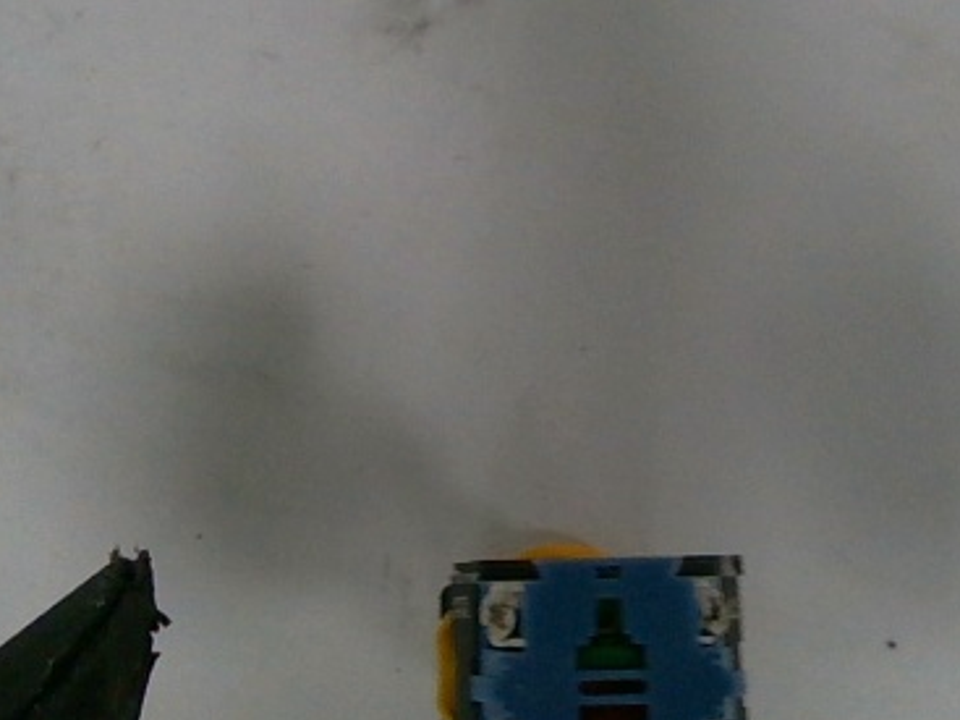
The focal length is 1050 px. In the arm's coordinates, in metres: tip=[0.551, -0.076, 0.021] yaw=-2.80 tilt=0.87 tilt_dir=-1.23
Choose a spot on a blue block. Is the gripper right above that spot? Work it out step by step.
Blue block: at (602, 687)
Where the gripper would land: (547, 590)
Offset right in the picture ≈ 0.007 m
Offset up in the picture ≈ -0.010 m
Picture right, in the arm's axes = (cos(yaw), sin(yaw)) = (cos(-2.80), sin(-2.80)) = (-0.942, -0.335)
Picture up, in the arm's axes = (-sin(yaw), cos(yaw)) = (0.335, -0.942)
Move = offset right · picture right + offset up · picture up = 0.007 · (-0.942, -0.335) + (-0.010) · (0.335, -0.942) = (-0.010, 0.007) m
Goal = tip + move = (0.551, -0.076) + (-0.010, 0.007) = (0.541, -0.069) m
Distance to move = √((-0.010)² + 0.007²) = 0.012 m
Lined up (within 0.02 m)? 0.012 < 0.02, so yes
